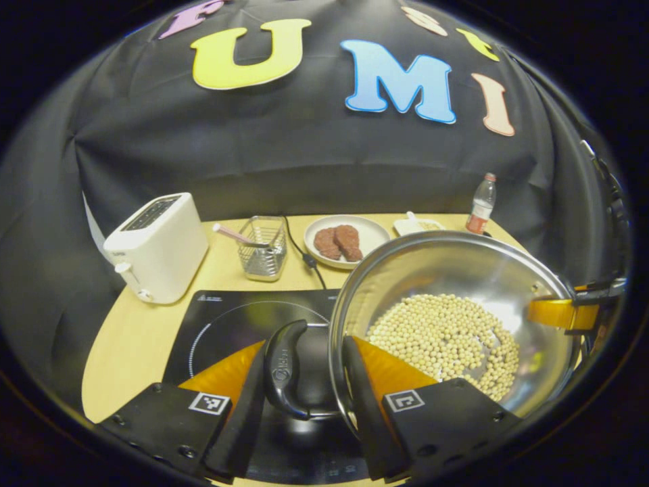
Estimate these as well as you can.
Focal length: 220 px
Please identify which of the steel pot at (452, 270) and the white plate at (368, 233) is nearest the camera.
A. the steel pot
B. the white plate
A.

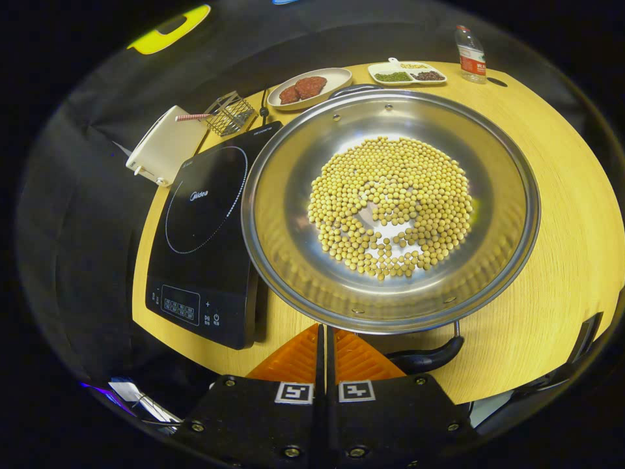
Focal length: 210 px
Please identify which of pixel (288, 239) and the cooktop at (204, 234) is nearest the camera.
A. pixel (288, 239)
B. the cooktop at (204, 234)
A.

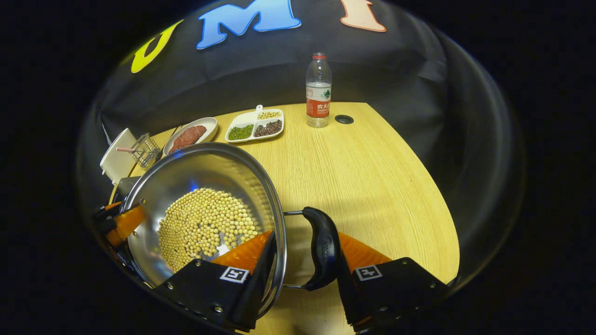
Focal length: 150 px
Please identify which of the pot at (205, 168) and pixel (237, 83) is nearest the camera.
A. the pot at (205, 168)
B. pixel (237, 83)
A.

